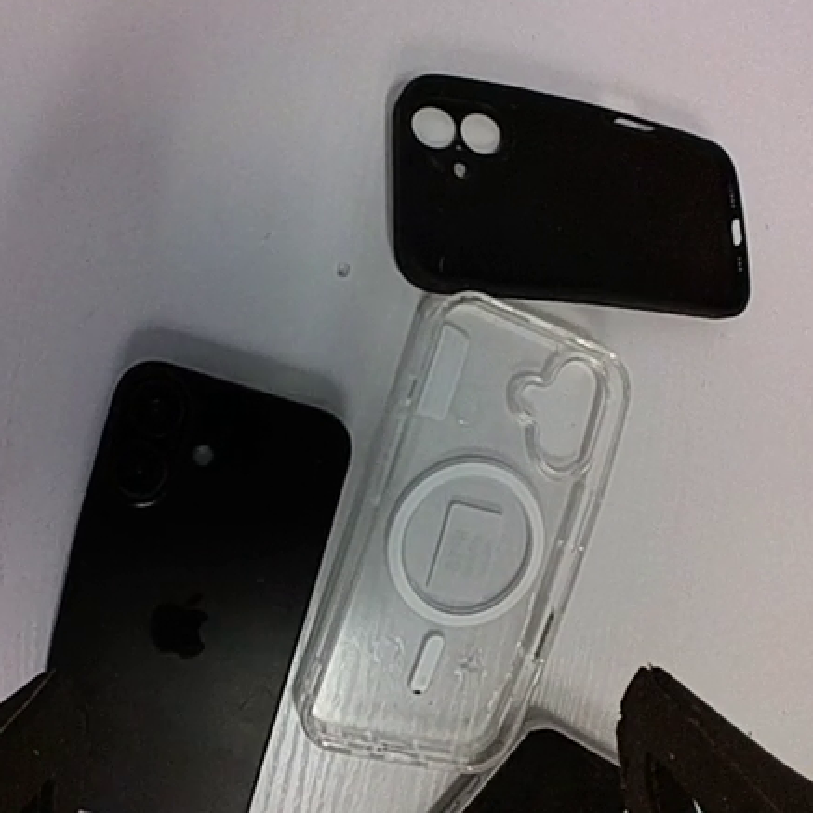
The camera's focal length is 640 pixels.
Query: Which horizontal direction in the frame should the gripper slide to line up with the black phone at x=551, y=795?
Result: right
Query: gripper needs to close in on the black phone — up or down in the frame?
Result: down
Query: is the claw on the right of the phone case at x=466, y=538?
Result: no
Query: Does a 0.06 m forward stroke of the gripper leave the fingertips short of the phone case at x=466, y=538?
Result: yes
Query: Would the fingertips overshoot the level of the black phone were the gripper moved 0.033 m forward along its axis?
Result: no
